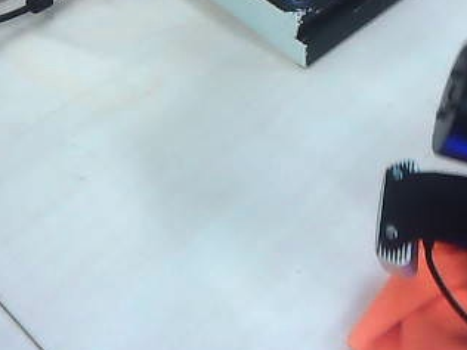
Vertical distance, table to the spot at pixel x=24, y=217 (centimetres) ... 0.0
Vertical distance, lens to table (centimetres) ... 45.5
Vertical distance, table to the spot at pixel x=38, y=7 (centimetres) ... 2.0
